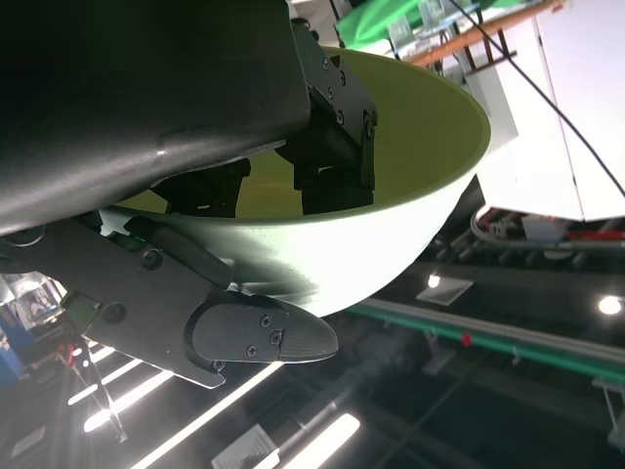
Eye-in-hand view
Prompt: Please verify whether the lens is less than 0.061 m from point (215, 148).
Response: No

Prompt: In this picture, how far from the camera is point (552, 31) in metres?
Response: Approx. 1.58 m

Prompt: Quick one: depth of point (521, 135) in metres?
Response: Approx. 1.86 m

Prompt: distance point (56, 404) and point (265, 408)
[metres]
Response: Approx. 2.17 m

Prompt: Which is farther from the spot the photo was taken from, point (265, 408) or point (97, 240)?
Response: Point (265, 408)

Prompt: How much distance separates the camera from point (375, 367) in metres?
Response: Approx. 4.38 m

